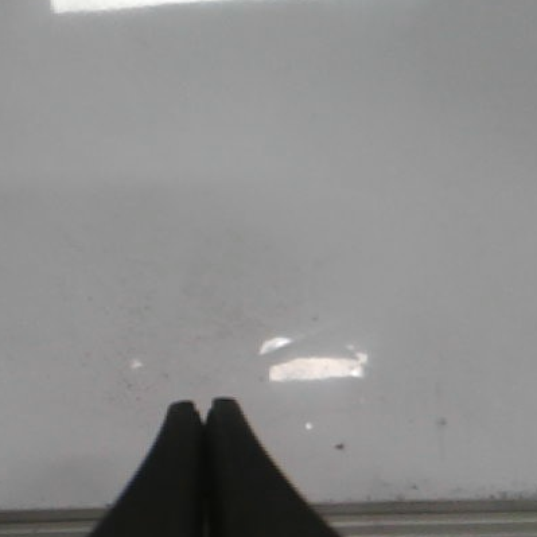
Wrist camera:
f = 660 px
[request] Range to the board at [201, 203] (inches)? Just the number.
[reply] 6
